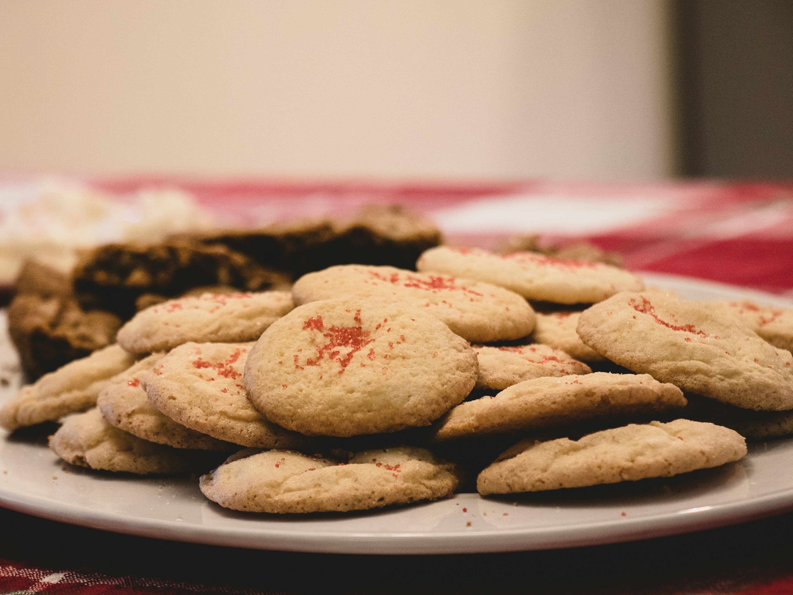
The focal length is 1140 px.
What does the dark brown cookie @ (161, 272) measure lengthwise?
Answer:
7.0 centimetres
Would you say the round cookie @ (612, 458) or the dark brown cookie @ (161, 272) is farther from the camera?
Answer:
the dark brown cookie
Report the longest visible dimension of the round cookie @ (612, 458).
Answer:
5.9 centimetres
What is the true 3D distance from the round cookie @ (612, 458) to the dark brown cookie @ (161, 272)?
Answer:
18.7 centimetres
